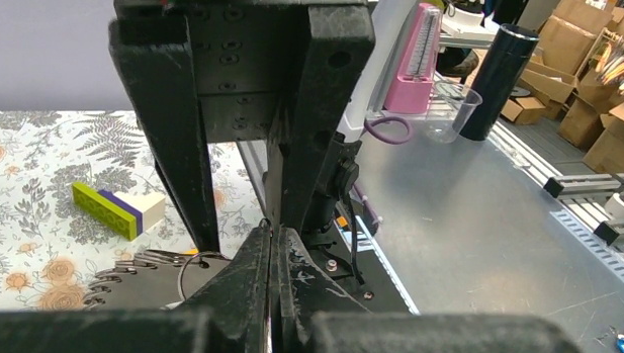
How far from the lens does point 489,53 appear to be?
31.69 inches

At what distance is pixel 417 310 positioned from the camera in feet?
1.647

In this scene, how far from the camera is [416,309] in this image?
503 millimetres

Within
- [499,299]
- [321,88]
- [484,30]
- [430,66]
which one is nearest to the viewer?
[321,88]

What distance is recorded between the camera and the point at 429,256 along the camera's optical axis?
0.581m

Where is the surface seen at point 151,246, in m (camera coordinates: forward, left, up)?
(0.488, 0.186, -0.080)

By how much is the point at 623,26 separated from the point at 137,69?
427.7 centimetres

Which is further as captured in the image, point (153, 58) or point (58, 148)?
point (58, 148)

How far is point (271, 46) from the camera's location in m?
0.140

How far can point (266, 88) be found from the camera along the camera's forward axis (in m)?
0.162

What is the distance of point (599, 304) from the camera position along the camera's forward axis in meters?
0.579

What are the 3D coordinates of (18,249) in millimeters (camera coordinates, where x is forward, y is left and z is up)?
(443, 316, -78)

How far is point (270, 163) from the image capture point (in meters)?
0.182

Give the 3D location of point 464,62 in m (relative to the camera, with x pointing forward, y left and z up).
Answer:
(1.641, -0.557, 0.420)

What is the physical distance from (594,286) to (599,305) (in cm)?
3.6

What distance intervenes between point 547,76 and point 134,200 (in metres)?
3.479

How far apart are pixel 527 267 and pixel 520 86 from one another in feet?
10.512

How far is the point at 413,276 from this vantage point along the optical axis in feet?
1.786

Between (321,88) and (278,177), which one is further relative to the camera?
(278,177)

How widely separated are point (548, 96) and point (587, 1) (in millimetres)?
791

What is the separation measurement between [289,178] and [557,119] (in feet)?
12.163

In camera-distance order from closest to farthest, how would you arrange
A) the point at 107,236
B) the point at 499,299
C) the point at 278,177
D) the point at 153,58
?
the point at 153,58, the point at 278,177, the point at 107,236, the point at 499,299

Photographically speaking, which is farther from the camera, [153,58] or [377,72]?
[377,72]
